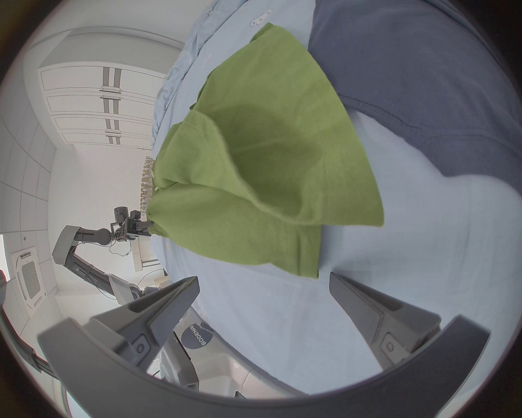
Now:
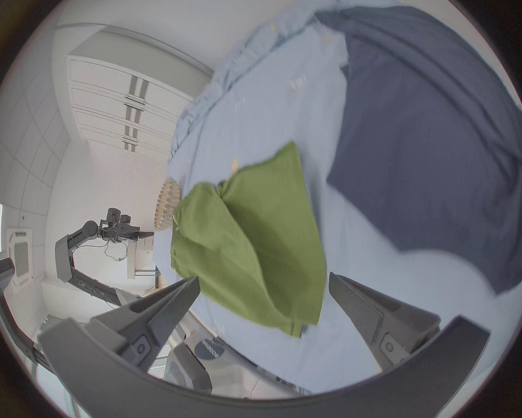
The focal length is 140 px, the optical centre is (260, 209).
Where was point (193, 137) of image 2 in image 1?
[169, 111]
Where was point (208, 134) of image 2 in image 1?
[180, 102]
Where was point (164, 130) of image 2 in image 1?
[145, 115]
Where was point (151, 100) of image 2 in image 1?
[126, 87]
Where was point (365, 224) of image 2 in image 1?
[375, 133]
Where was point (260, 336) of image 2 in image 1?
[241, 325]
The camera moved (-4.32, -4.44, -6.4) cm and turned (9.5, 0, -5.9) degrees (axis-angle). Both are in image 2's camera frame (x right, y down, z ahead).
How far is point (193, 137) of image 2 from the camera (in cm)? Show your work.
Match in image 1: (169, 111)
Lens distortion: too large to triangulate
Depth ≈ 70.2 cm
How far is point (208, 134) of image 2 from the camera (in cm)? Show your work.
Match in image 1: (180, 102)
Lens distortion: too large to triangulate
Depth ≈ 52.7 cm
